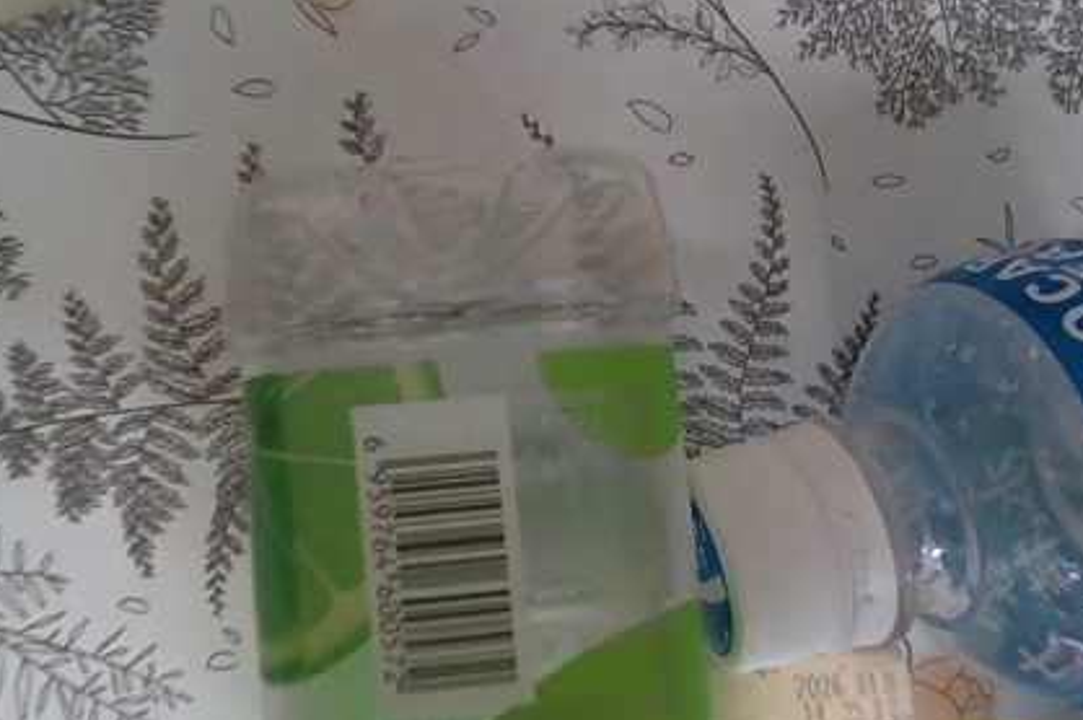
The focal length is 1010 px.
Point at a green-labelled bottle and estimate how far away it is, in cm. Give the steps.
Pixel: (478, 638)
Edges: (257, 618), (694, 581)
Span in pixels = √((694 − 257)² + (618 − 581)²) = 439 px
Actual span ≈ 5.1 cm
Depth = focal length × actual span / span in pixels = 1010 × 5.1 / 439 = 11.7 cm
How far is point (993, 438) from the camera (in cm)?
12.8
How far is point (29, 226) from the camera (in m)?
0.166
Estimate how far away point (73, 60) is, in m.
0.168
